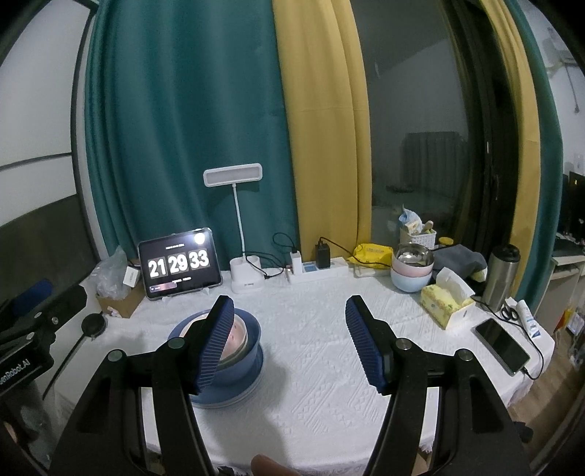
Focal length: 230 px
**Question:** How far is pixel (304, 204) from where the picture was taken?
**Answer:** 0.648m

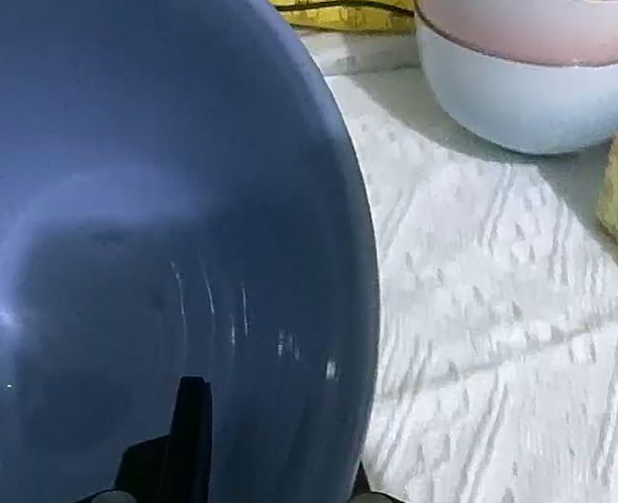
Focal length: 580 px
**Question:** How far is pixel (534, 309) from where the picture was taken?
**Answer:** 0.209m

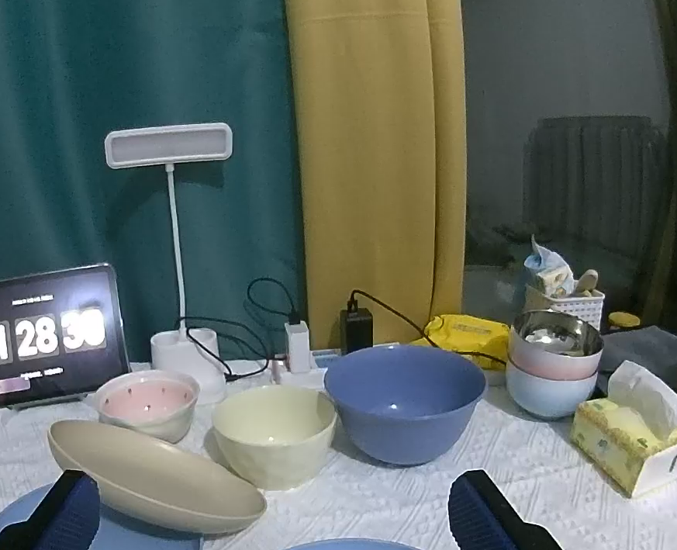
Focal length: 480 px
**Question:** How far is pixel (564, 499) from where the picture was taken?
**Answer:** 0.379m

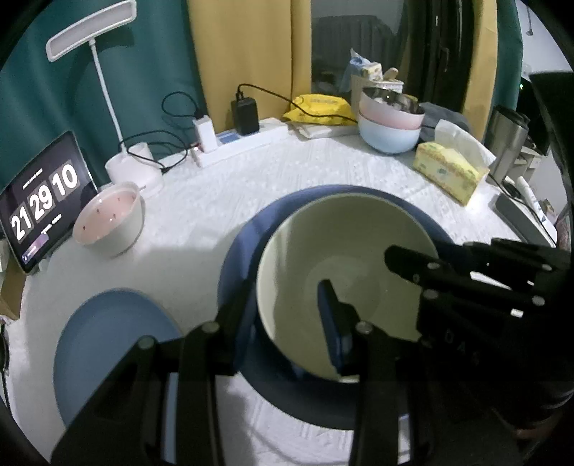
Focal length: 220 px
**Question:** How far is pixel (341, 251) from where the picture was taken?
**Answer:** 0.174m

